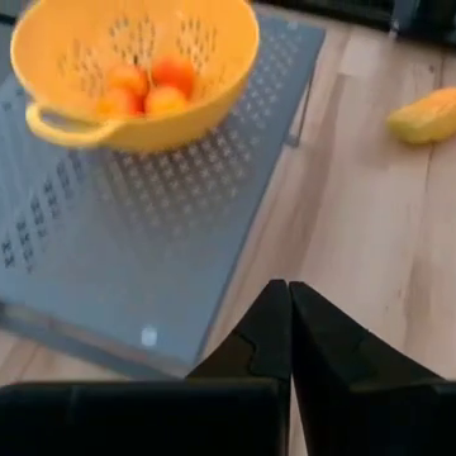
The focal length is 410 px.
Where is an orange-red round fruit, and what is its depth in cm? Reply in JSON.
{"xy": [174, 69], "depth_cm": 28.9}
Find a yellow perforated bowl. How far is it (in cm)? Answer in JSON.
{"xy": [77, 37], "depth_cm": 29.0}
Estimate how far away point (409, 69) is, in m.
0.580
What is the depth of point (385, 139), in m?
0.512
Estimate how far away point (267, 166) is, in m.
0.291
